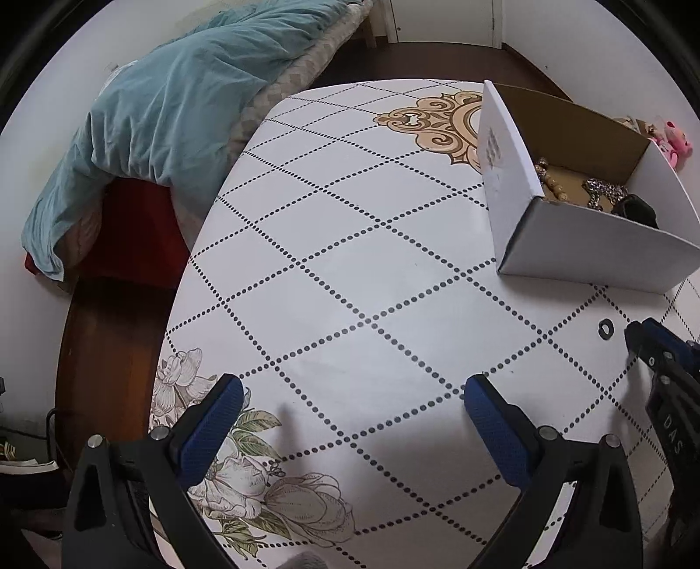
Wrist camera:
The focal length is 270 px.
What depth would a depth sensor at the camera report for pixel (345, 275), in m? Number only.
0.167
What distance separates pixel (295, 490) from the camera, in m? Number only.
0.123
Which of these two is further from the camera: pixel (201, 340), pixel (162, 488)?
pixel (201, 340)
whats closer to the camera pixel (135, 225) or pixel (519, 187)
pixel (519, 187)
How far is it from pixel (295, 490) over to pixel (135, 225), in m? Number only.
0.431
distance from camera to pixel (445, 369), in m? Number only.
0.134
